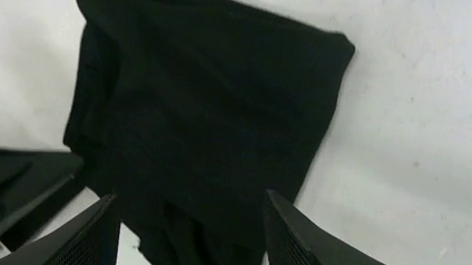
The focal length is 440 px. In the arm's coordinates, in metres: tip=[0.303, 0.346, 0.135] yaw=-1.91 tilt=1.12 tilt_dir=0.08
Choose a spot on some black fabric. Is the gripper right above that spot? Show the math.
Black fabric: at (205, 101)
Where the gripper would land: (335, 194)
Offset right in the picture ≈ -0.077 m
Offset up in the picture ≈ 0.058 m
Picture right, in the arm's axes = (cos(yaw), sin(yaw)) = (cos(-1.91), sin(-1.91)) = (-0.333, -0.943)
Picture up, in the arm's axes = (-sin(yaw), cos(yaw)) = (0.943, -0.333)
Move = offset right × picture right + offset up × picture up = -0.077 × (-0.333, -0.943) + 0.058 × (0.943, -0.333) = (0.080, 0.053) m
Target = tip + move = (0.303, 0.346) + (0.080, 0.053) = (0.383, 0.399) m
Length of the move = √(0.080² + 0.053²) = 0.096 m
Lined up (within 0.02 m)? 0.096 ≥ 0.02, so no
